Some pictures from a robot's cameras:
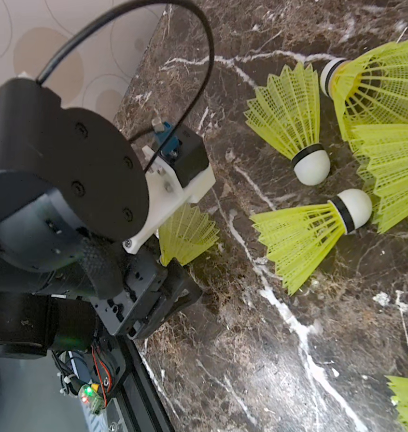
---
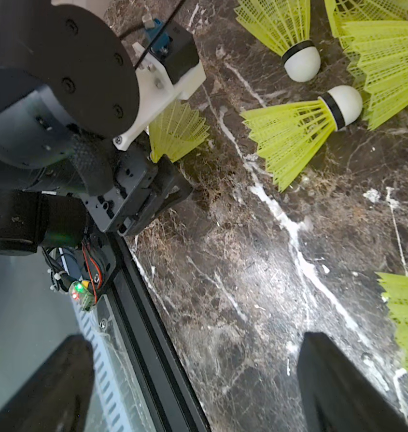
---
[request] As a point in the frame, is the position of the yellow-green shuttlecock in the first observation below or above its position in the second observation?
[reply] below
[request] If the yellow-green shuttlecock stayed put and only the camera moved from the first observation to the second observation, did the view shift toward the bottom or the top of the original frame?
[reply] the bottom
